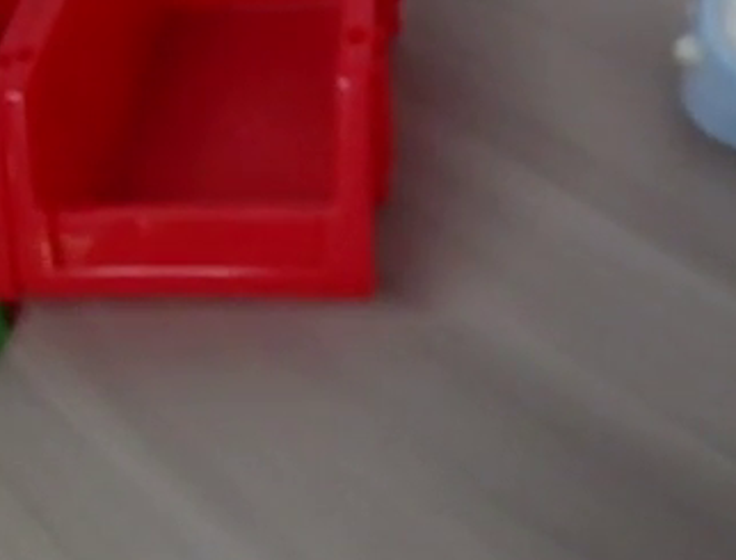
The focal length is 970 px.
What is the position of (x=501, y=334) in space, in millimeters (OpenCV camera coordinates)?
(43, 18, 308)

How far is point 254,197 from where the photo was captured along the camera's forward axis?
35.0 centimetres

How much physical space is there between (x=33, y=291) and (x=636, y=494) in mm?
206

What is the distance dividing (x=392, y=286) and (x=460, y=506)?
0.269ft

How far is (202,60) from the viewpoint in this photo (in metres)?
0.395

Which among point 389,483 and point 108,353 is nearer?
point 389,483

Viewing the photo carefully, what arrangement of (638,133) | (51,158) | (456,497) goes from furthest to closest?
(638,133)
(51,158)
(456,497)

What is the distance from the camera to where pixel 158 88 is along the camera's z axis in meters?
0.390

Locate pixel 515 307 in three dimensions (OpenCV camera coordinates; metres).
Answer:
(0.048, 0.009, 0.314)

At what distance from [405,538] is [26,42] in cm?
20.0

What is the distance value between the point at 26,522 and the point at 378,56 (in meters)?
0.188

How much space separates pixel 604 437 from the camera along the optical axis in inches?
11.13

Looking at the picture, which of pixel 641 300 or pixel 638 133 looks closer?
pixel 641 300

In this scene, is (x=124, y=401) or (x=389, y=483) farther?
(x=124, y=401)

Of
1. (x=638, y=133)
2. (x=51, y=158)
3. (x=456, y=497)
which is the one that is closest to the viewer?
(x=456, y=497)

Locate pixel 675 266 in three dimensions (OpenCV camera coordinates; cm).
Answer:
(10.4, -0.4, 31.5)

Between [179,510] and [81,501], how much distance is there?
0.114ft

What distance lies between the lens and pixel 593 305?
1.017ft

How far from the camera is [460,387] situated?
0.299 metres

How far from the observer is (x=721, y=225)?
32.2 centimetres

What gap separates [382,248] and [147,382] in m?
0.094

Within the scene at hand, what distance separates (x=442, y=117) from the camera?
36.6 cm

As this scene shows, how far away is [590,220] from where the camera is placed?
330 mm
